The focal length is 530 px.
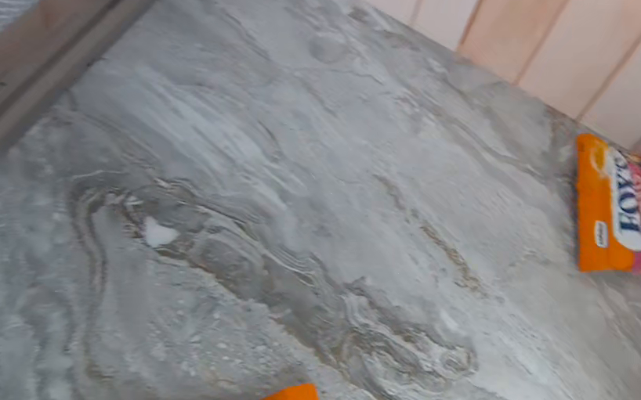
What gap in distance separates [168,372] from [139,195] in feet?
0.38

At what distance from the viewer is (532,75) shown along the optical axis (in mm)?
512

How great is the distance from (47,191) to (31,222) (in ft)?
0.07

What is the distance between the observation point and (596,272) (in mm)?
413

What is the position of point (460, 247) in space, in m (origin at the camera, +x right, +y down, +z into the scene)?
(0.110, 0.035, 0.399)

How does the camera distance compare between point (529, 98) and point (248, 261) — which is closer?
point (248, 261)

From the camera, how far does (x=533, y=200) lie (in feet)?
1.46

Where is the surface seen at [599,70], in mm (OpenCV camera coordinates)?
(262, -112, 482)

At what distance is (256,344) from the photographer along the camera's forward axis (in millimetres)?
329

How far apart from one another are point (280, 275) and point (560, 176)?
0.28 m

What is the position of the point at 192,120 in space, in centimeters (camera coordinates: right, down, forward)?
(-8.9, -5.0, 41.8)

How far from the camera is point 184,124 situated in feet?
1.36

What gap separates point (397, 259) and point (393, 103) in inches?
5.85

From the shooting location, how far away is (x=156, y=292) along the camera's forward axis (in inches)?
13.31

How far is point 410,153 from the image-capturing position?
444 millimetres

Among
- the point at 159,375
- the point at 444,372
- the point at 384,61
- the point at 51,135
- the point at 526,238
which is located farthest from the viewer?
the point at 384,61

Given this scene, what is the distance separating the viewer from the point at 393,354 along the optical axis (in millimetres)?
340

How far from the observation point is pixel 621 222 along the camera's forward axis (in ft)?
1.33

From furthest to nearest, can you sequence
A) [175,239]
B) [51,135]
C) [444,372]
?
[51,135], [175,239], [444,372]

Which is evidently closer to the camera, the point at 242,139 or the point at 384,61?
the point at 242,139

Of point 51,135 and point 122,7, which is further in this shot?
point 122,7

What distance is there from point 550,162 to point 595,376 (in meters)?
0.20

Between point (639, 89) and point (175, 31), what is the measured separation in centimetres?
40.7
